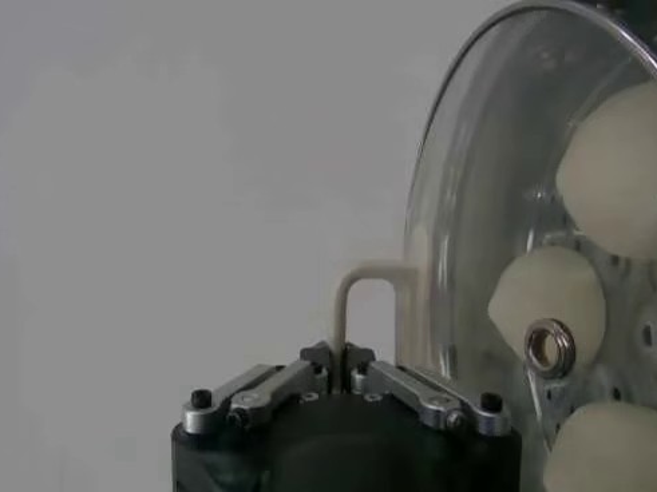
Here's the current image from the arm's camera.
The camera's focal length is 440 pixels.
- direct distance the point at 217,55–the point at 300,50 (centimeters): 10.0
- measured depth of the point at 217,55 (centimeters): 52.2
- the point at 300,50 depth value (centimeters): 53.0
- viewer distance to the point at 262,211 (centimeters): 52.6
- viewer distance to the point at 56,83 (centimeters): 51.6
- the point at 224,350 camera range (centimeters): 52.6
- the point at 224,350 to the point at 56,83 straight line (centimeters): 38.2
